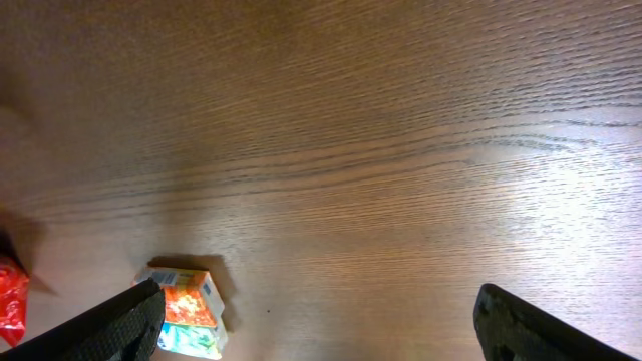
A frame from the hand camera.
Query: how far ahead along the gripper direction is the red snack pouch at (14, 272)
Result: 20.9 centimeters
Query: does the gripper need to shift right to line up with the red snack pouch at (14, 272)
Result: Nope
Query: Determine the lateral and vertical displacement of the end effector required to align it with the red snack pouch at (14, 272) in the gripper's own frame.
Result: Left 33.9 centimeters / down 17.1 centimeters
